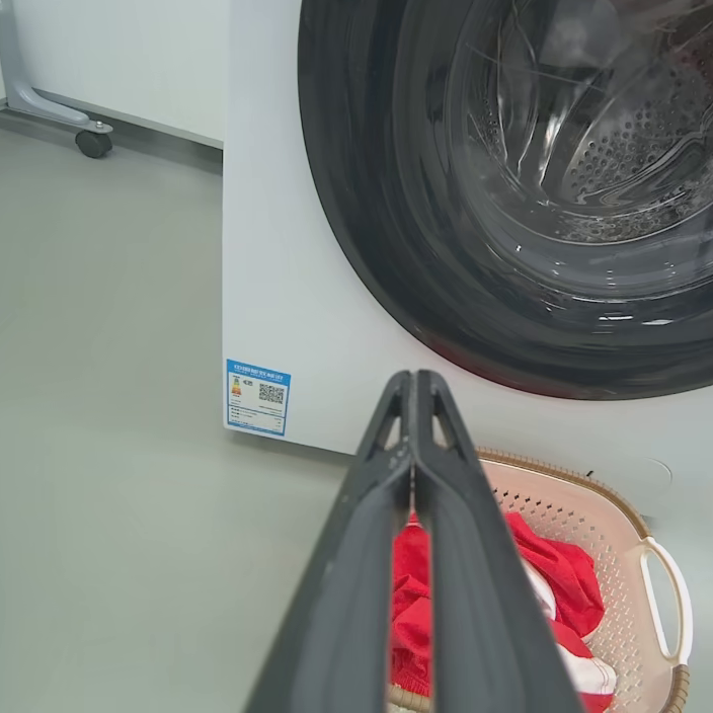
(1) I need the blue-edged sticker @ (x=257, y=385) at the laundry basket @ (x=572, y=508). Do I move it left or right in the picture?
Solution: Right.
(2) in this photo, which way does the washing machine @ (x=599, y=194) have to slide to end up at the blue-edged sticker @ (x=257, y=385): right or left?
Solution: Left.
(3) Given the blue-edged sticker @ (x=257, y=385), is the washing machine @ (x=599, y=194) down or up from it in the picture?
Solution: Up.
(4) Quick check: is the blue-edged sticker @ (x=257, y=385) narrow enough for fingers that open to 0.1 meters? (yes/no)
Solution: Yes.
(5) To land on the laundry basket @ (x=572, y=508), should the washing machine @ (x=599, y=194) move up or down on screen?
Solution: Down.
